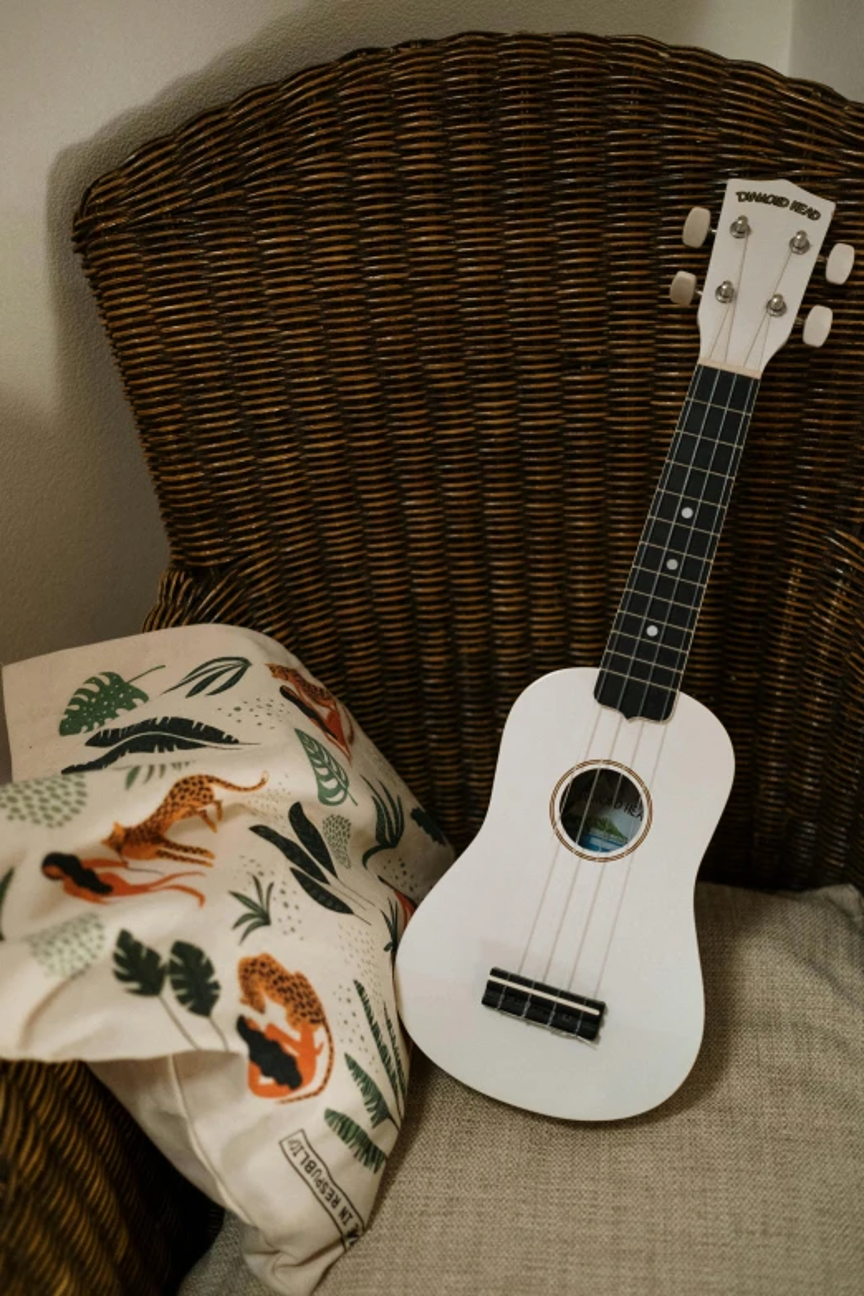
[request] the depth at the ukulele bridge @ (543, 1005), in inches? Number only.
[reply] 36.2
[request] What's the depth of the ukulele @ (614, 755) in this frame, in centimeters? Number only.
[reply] 95.8
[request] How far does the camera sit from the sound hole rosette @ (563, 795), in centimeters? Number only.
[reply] 95.9
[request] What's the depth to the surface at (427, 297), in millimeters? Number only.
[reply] 999
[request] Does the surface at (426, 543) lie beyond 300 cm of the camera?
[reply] No
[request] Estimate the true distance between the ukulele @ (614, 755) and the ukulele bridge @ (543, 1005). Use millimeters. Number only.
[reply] 143
